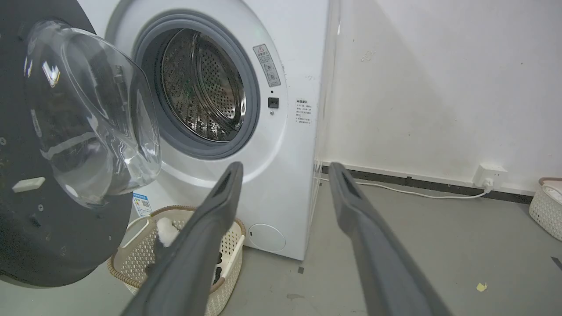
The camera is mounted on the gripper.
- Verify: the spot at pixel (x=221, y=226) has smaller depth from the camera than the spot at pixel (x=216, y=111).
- yes
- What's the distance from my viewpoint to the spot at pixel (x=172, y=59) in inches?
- 23.4 inches
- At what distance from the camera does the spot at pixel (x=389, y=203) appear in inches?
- 34.9 inches
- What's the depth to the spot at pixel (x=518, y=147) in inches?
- 30.9 inches
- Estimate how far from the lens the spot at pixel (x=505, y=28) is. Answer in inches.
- 25.6 inches
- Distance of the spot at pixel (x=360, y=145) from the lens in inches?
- 37.6 inches
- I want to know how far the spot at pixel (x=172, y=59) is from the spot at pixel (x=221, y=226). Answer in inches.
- 25.6 inches
